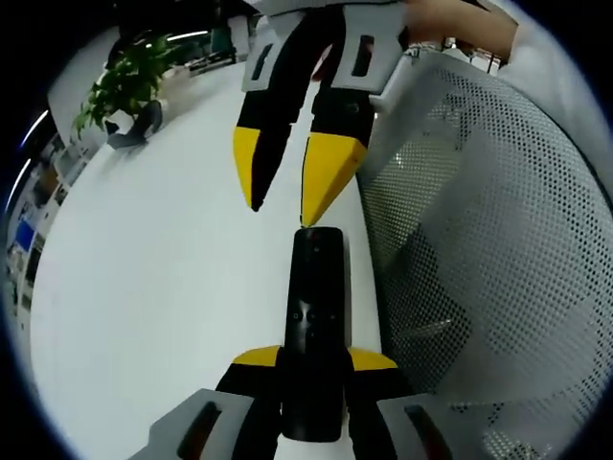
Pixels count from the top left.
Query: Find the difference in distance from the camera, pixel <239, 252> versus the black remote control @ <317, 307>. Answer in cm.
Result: 3.9 centimetres
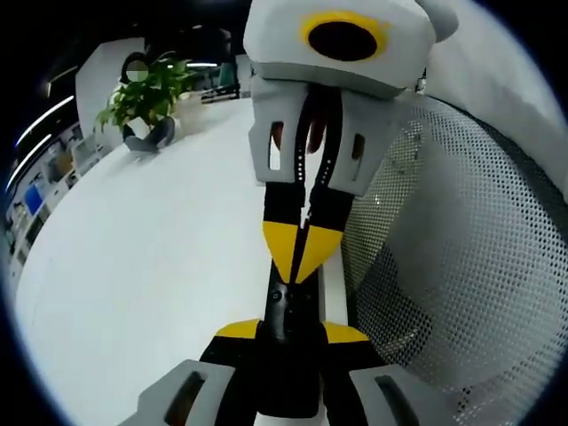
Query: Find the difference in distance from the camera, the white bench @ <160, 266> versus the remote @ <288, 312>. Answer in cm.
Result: 4.0 centimetres
